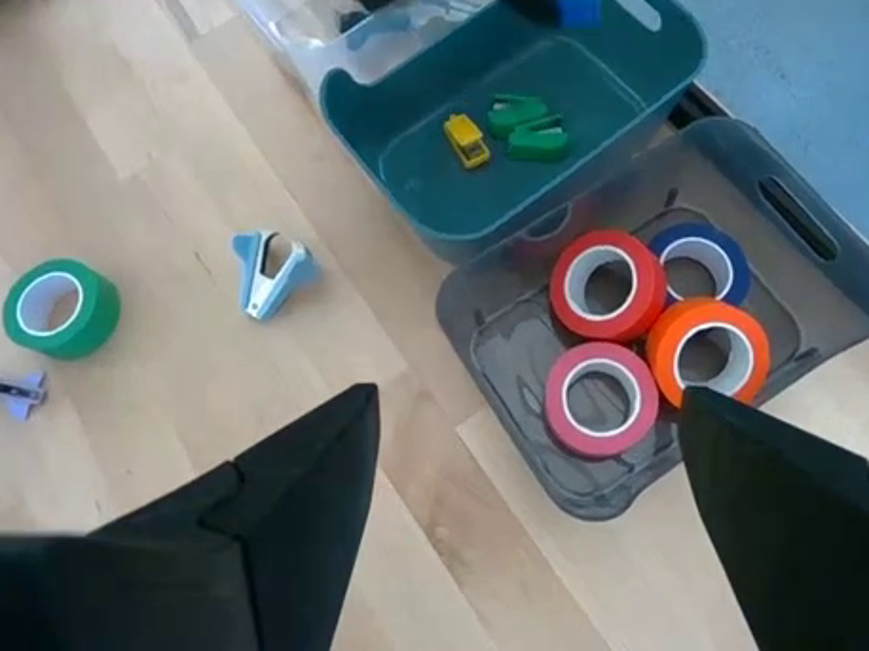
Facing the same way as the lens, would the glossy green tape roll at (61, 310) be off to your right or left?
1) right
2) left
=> 2
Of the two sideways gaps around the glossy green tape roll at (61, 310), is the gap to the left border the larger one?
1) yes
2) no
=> 2
